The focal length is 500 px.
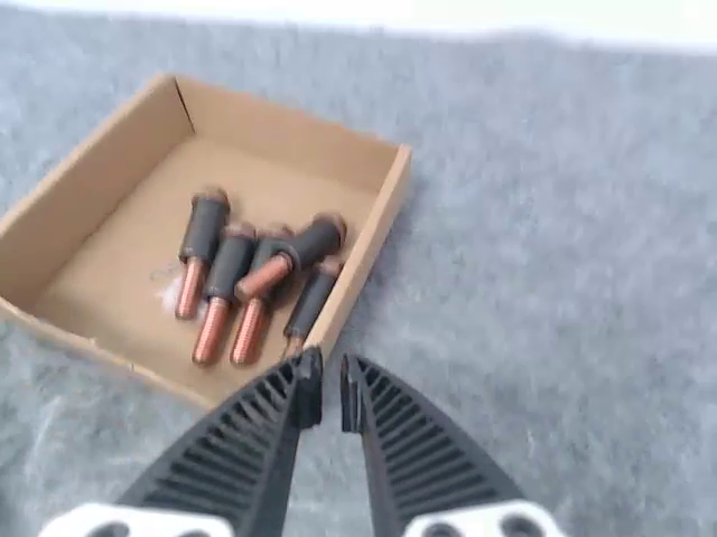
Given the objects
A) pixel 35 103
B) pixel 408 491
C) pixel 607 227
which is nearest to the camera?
pixel 408 491

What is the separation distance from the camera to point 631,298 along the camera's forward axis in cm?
26.9

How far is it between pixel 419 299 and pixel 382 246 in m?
0.04

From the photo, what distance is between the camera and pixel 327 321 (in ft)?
0.71

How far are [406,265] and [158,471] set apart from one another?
0.659 feet

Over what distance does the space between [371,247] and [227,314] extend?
78 mm

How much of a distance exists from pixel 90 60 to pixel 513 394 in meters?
0.41

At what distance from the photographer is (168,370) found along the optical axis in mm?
236

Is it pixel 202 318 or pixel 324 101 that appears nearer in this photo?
pixel 202 318

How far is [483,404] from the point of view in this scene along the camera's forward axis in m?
0.23

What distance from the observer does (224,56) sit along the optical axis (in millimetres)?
413

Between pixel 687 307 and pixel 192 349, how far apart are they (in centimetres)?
25.4

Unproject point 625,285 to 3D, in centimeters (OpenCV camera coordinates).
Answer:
(13.9, 0.9, 27.4)

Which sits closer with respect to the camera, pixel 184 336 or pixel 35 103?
pixel 184 336

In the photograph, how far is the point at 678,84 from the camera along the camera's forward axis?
38.6 centimetres

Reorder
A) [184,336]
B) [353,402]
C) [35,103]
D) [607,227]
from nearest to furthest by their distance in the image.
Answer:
[353,402]
[184,336]
[607,227]
[35,103]

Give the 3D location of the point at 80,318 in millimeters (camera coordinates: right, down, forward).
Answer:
(-145, 25, 254)

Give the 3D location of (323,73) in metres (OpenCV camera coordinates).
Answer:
(-0.036, -0.155, 0.400)

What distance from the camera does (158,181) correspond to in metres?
0.31

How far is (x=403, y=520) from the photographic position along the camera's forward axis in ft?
0.26

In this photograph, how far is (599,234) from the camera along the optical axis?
0.972 ft

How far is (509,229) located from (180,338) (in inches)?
7.49

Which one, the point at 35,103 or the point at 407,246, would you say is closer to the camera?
the point at 407,246
